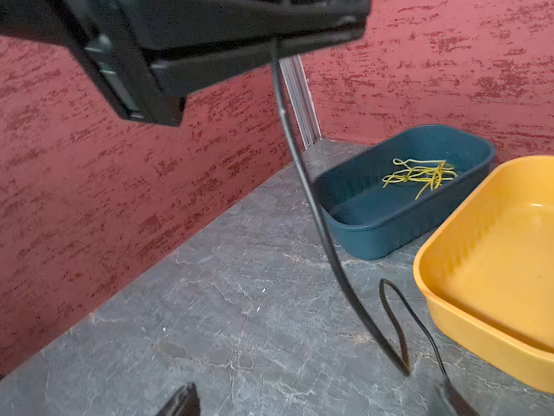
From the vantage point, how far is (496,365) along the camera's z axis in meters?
0.268

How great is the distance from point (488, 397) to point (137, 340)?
1.389 ft

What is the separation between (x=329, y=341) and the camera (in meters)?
0.366

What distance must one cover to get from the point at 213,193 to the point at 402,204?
0.402m

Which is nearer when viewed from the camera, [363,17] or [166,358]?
[363,17]

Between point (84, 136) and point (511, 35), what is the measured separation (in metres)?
0.642

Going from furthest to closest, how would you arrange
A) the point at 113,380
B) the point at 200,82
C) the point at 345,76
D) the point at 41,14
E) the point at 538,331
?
the point at 345,76
the point at 113,380
the point at 538,331
the point at 200,82
the point at 41,14

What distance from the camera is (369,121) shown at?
691mm

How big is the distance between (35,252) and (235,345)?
37.3 centimetres

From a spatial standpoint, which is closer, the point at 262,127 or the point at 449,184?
the point at 449,184

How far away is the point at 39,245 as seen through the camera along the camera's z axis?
1.863 feet

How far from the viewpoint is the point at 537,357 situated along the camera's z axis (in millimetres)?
216

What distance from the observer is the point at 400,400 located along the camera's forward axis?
11.45 inches

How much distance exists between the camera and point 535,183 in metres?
0.389

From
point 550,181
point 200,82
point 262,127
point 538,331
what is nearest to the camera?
point 200,82

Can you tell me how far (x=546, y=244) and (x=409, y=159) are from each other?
0.240m

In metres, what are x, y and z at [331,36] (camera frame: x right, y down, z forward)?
(0.021, -0.058, 0.121)

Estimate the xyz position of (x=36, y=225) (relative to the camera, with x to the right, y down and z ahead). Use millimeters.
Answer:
(-369, 26, 560)

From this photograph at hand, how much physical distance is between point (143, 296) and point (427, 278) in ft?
1.412

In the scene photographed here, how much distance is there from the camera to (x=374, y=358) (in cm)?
33.0

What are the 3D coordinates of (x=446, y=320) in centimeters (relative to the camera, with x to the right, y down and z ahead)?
(15.2, 9.3, 28.4)

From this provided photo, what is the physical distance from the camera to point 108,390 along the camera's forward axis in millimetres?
428

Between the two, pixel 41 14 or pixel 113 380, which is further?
pixel 113 380
